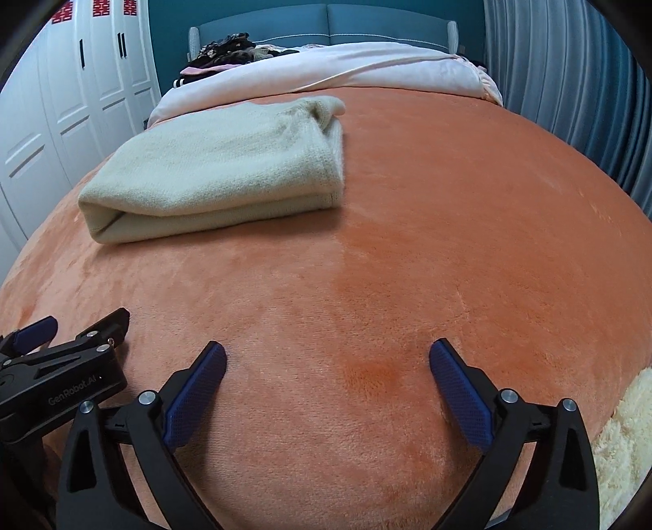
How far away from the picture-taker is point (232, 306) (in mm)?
130

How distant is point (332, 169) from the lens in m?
0.15

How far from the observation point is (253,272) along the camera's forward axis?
5.73 inches

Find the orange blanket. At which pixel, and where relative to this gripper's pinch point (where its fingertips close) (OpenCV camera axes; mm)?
(448, 224), offset (88, -75, 40)

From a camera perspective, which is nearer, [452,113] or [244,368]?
[244,368]

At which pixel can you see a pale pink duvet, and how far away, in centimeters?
(346,65), 74.2 centimeters

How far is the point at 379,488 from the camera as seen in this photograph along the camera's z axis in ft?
0.23

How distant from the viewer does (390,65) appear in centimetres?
78.8

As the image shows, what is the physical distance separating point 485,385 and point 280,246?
0.14 meters

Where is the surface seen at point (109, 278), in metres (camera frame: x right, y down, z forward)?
(-0.174, 0.001, 0.147)

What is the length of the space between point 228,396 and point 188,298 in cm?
6.6

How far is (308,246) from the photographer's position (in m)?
0.16

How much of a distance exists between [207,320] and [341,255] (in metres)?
0.09

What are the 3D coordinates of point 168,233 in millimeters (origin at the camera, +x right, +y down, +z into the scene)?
(-127, -34, 173)

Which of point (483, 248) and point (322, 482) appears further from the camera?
point (483, 248)

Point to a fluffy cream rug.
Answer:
(624, 440)

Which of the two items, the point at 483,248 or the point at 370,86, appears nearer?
the point at 483,248

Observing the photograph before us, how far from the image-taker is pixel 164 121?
70.1 cm

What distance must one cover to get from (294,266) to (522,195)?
25.2 centimetres

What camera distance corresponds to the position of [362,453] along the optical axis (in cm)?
8.0
